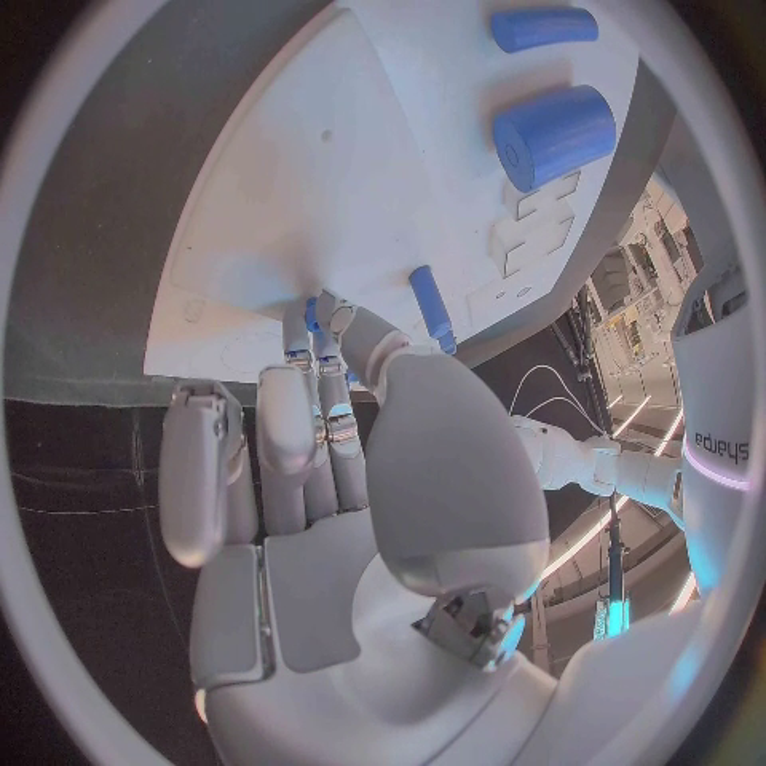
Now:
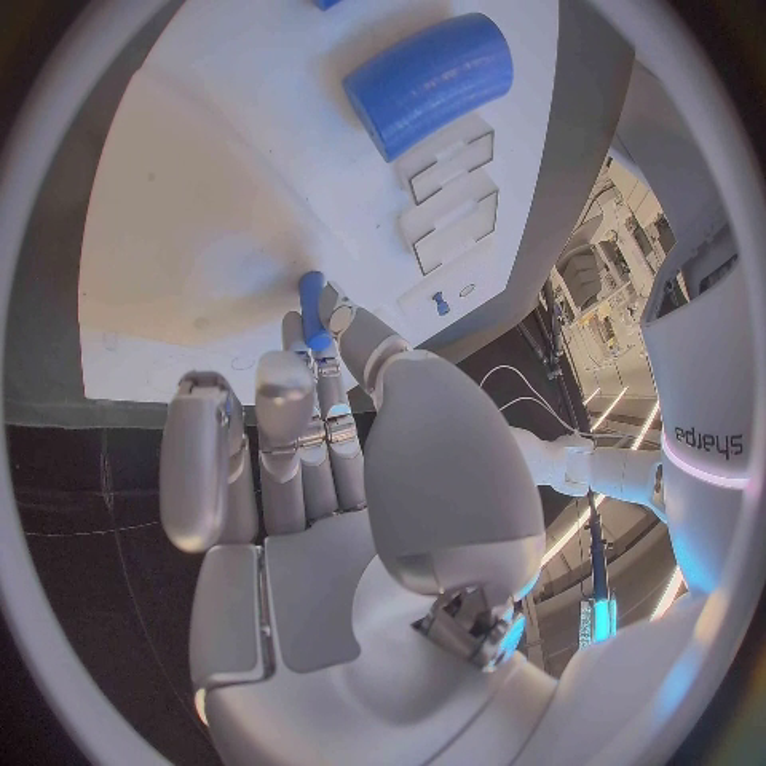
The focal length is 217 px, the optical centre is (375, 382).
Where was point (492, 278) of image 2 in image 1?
[544, 283]
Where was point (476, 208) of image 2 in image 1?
[555, 228]
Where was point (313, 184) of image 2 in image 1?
[445, 187]
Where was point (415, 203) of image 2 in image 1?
[515, 219]
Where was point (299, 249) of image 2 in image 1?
[414, 242]
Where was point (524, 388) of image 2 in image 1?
[559, 388]
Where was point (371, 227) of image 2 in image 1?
[472, 231]
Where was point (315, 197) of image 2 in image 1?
[442, 198]
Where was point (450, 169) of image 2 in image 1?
[545, 196]
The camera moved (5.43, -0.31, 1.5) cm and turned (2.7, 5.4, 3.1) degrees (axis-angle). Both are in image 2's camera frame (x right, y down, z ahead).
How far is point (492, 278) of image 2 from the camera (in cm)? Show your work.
Match in image 1: (544, 283)
Lens distortion: too large to triangulate
Depth by eye ~ 25.9 cm
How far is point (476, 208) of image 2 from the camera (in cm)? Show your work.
Match in image 1: (555, 228)
Lens distortion: too large to triangulate
Depth by eye ~ 11.8 cm
